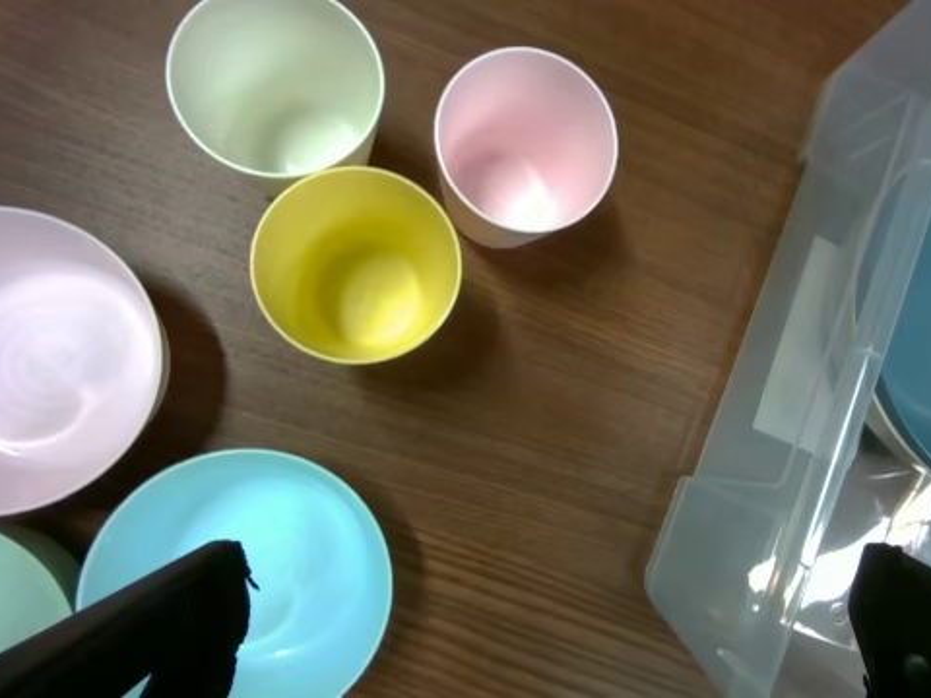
Q: Scanning this photo from bottom to top, which do you reach first, the yellow cup at pixel (353, 262) or the pale green cup at pixel (274, 82)?
A: the yellow cup
Q: Would a gripper entering from the right border of the photo reach the pale green cup at pixel (274, 82) sooner than one entering from the left border?
A: no
